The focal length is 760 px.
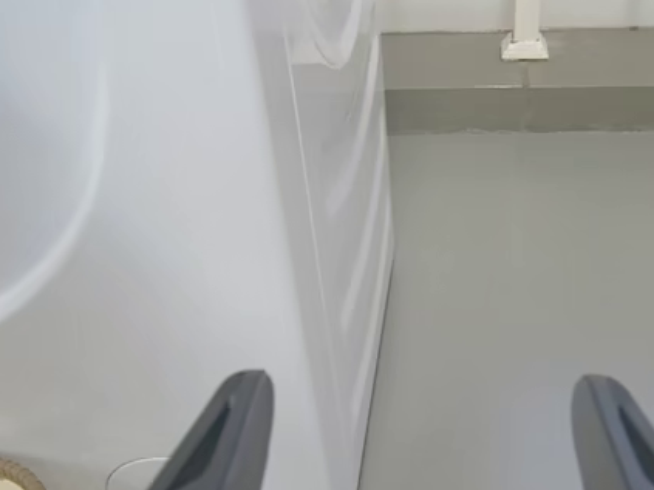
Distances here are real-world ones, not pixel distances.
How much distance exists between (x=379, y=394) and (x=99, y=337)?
1.007ft

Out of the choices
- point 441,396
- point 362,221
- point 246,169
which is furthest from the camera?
point 441,396

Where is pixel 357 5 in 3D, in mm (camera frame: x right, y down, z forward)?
(23, -171, 550)

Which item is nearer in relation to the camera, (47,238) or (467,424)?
(47,238)

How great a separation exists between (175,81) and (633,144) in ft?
2.70

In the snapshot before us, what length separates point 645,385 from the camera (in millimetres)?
640

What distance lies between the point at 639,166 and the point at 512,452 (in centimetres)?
50.8

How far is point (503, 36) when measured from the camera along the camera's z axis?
111.4 centimetres

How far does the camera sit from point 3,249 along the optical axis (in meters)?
0.42

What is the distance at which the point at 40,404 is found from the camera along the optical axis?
0.47 meters

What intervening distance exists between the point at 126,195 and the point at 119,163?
0.057 feet

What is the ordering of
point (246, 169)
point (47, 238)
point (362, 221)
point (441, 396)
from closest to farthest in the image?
point (246, 169) < point (47, 238) < point (362, 221) < point (441, 396)

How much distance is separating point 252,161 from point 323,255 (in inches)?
4.15

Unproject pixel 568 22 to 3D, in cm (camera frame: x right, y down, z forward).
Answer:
(36.9, -34.0, 114.0)

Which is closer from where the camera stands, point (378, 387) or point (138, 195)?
point (138, 195)

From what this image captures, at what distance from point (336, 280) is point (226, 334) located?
94mm

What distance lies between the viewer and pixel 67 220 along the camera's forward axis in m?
0.40

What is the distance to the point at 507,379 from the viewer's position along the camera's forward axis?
0.67 meters

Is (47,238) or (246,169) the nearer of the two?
(246,169)

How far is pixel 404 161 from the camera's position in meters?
1.01

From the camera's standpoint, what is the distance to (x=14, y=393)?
0.46 metres

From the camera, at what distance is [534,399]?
64.2cm

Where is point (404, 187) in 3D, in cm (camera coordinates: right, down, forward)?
(9.9, -7.1, 95.9)
